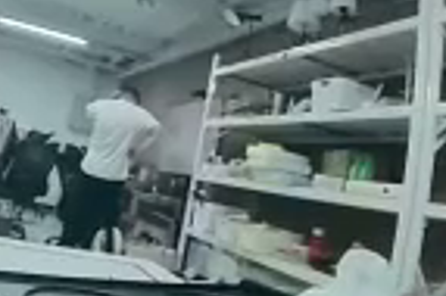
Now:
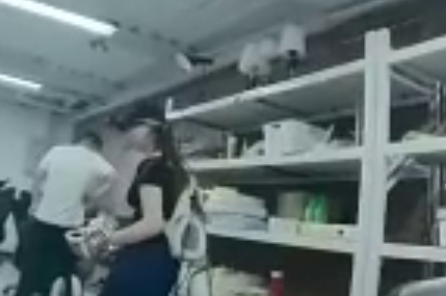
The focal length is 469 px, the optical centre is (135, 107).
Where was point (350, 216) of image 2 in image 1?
[396, 175]
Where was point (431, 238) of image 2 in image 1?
out of view
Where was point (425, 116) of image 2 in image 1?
out of view
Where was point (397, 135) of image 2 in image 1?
out of view
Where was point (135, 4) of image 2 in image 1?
out of view
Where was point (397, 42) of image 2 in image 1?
out of view
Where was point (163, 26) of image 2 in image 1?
out of view
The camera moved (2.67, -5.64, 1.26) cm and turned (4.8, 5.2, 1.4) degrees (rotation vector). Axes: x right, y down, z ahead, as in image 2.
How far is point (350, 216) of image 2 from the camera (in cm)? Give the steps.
Same point in image 1: (396, 175)
Lens distortion: too large to triangulate
Estimated depth ≈ 282.1 cm
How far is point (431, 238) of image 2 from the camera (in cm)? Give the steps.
Same point in image 1: out of view, so can't triangulate
Estimated depth ≈ 224.8 cm
